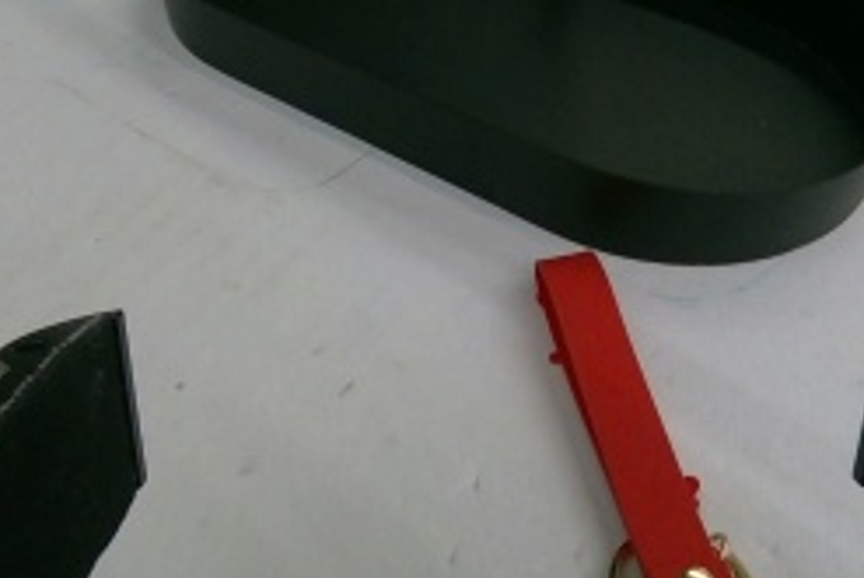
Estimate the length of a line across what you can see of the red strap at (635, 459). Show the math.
Physical size ≈ 1.6 cm
Endpoints: (608, 471), (669, 446)
Size in pixels = √((669 − 608)² + (471 − 446)²) = 66 px
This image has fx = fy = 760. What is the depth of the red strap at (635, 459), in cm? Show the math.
Depth = focal length × physical size / size in pixels = 760 × 1.6 / 66 = 18.4 cm
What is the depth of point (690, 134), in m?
0.262
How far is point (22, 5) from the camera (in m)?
0.322
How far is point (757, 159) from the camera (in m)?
0.254
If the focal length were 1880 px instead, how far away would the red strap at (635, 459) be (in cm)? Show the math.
Depth = focal length × physical size / size in pixels = 1880 × 1.6 / 66 = 45.6 cm
